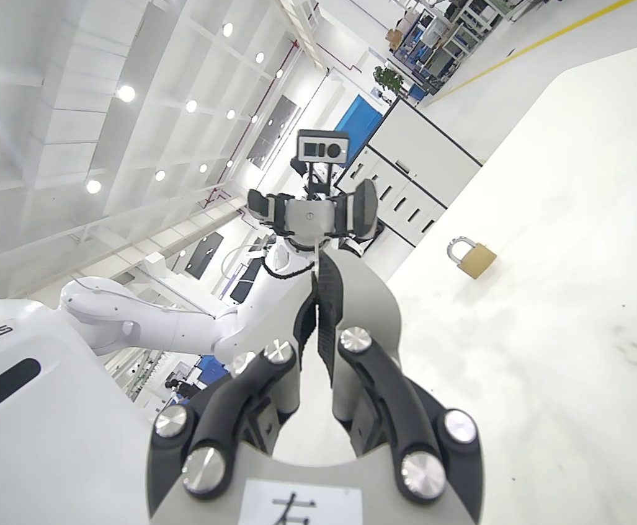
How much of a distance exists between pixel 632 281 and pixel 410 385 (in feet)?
0.901

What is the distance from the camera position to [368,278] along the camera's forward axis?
0.353 feet

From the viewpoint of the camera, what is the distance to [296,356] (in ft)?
0.286

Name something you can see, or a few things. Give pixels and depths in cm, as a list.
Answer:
- brass padlock (476, 256): 41.4 cm

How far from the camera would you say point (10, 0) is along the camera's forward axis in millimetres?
1869

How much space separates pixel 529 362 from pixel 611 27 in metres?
2.848

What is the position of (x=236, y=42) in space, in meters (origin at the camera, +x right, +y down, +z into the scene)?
(-1.209, -3.323, 4.388)

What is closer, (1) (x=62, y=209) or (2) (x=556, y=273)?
(2) (x=556, y=273)

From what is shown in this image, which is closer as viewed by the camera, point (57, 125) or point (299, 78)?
point (57, 125)

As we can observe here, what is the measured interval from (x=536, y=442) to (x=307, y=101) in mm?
6369

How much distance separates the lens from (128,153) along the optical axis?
374.9 centimetres

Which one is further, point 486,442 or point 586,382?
point 486,442

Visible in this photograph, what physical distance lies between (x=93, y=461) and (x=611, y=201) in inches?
24.31

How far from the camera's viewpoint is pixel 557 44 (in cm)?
245.2

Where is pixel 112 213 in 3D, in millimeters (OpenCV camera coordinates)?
(-2983, -726, 4130)

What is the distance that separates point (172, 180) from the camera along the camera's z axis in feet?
16.251

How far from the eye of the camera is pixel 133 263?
14.882 ft

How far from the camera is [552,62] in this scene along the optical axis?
92.33 inches
